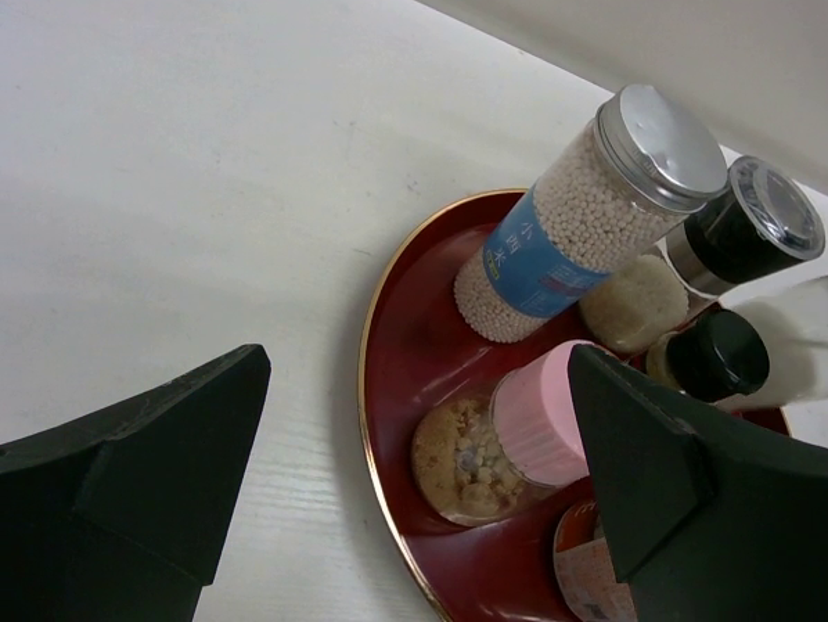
What left-right shift would put the TCP in line with the pink-capped jar seen at x=533, y=421 in centimeters? Just the number. Count right as positive.
=> +4.0
Give me the range from the camera to the pink-capped jar seen at x=533, y=421. [centimeters] Just the number.
=> 18.7
